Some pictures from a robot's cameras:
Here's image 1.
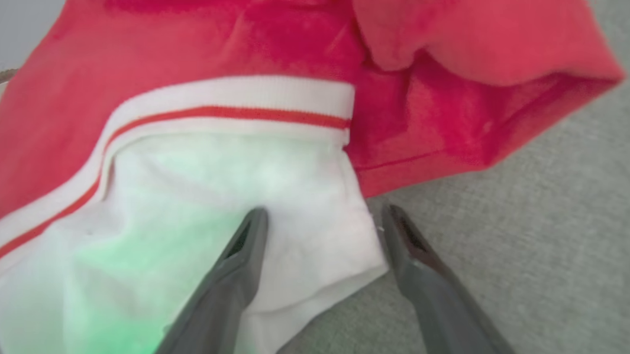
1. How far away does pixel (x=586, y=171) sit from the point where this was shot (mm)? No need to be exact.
97
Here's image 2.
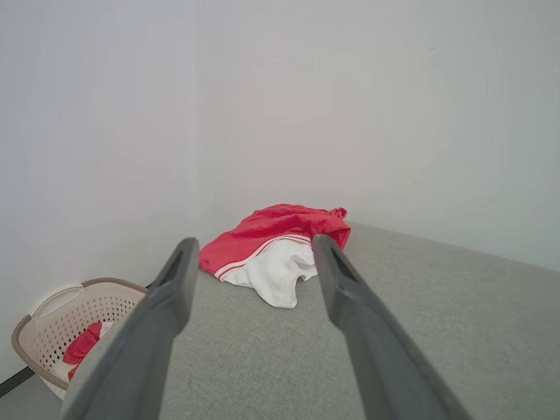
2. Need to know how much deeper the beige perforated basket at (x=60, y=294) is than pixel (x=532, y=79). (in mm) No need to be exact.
101
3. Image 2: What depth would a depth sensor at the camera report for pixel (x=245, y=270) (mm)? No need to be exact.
387
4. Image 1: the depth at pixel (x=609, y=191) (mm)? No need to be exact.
94
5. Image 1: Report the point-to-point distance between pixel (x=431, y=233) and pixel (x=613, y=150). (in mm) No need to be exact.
76
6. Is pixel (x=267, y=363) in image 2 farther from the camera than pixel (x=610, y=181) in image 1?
yep
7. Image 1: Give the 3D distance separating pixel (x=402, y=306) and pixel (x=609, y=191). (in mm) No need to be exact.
84
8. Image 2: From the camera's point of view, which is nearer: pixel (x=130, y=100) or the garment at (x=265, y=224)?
garment at (x=265, y=224)
